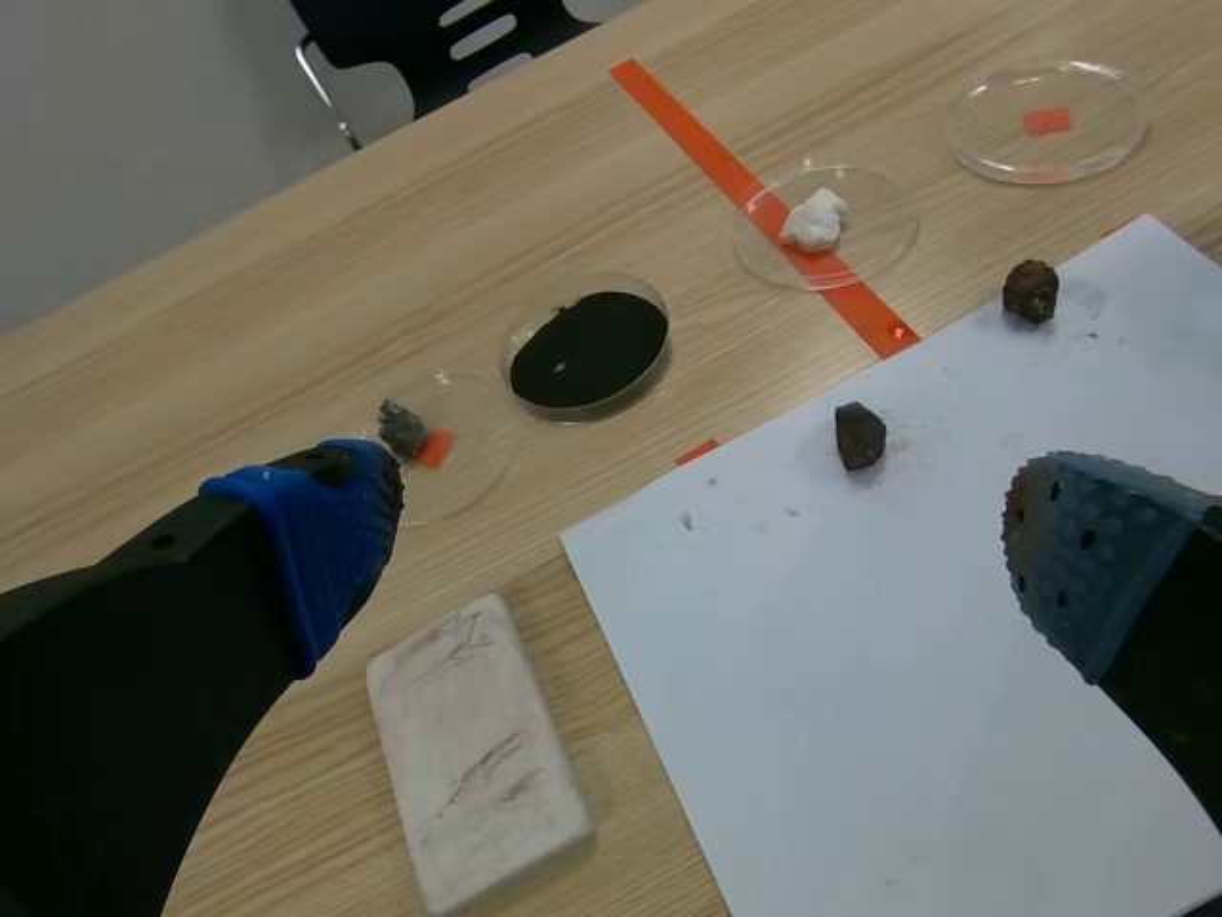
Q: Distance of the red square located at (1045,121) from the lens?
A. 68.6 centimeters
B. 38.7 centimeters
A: B. 38.7 centimeters
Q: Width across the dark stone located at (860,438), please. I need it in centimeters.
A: 2.0 centimeters
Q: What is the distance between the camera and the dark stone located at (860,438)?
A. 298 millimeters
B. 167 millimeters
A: A. 298 millimeters
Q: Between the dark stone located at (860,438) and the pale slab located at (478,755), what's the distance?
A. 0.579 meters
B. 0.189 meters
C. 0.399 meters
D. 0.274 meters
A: B. 0.189 meters
